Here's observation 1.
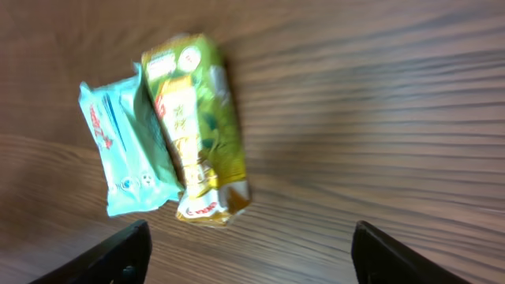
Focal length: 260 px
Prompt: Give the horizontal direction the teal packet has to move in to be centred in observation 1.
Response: Right.

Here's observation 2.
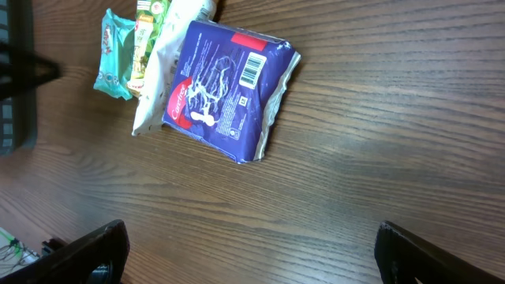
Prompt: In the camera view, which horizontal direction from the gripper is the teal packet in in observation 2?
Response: Left.

